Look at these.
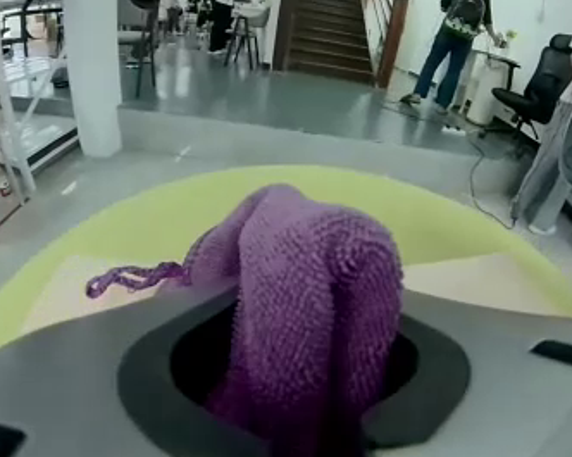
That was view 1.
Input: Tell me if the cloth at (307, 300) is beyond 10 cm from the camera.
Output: no
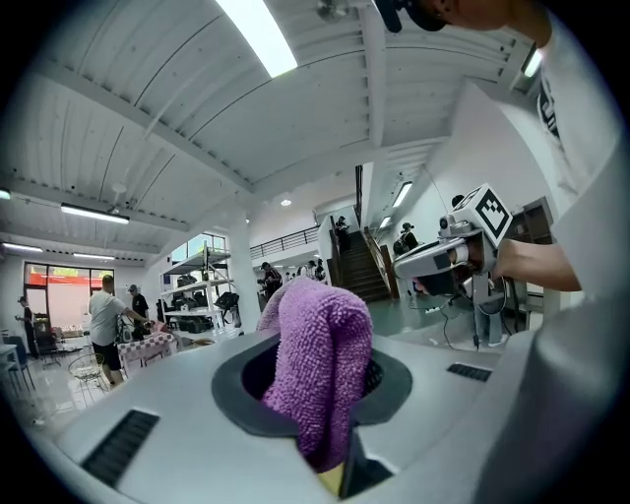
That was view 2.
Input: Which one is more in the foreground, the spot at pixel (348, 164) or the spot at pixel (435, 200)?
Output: the spot at pixel (348, 164)
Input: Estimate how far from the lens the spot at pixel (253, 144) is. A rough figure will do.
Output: 151 cm
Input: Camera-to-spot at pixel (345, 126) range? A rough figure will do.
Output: 152 cm
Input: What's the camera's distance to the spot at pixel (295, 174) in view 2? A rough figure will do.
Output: 203 cm
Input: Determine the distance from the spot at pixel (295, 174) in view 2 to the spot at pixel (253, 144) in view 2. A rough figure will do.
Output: 72 cm
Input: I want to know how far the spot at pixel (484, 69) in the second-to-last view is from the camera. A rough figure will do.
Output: 182 cm
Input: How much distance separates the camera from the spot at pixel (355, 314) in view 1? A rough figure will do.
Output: 8 cm
